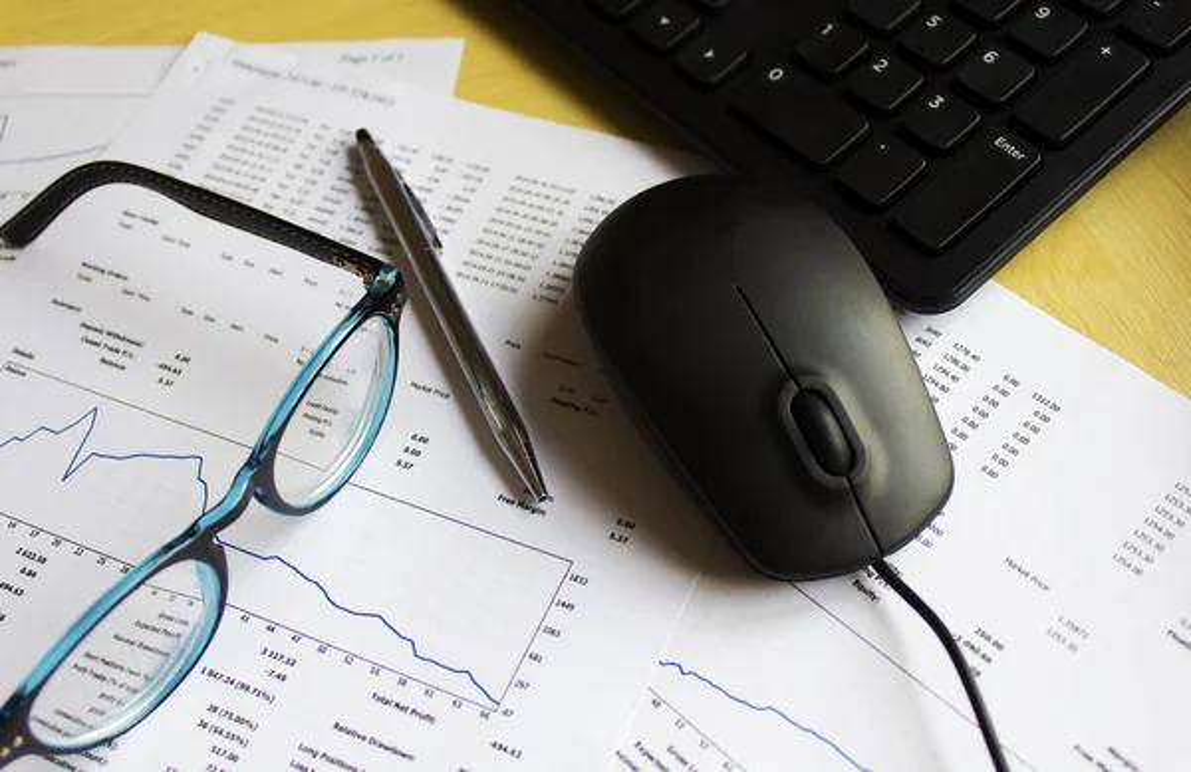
Work out how far the eyeglass lens located at (128, 657) is from the camera's viewpoint. I need it in cm. 33.9
the computer mouse located at (765, 370) further than 80 centimeters from cam No.
Between the plus key located at (1082, 92) and the enter key located at (967, 189), how far is it (cm)? 3.7
Please report the distance between the lens and the spot at (1104, 499). I need it in cm. 35.0
Does the enter key located at (967, 189) fall at a range of less than 20 centimeters from the camera? No.
Hey, which is nearer the camera, the spot at (96, 262) or the spot at (572, 554)? spot at (572, 554)
Is the silver pen nearer the camera than the spot at (128, 26), or is it the reverse? silver pen
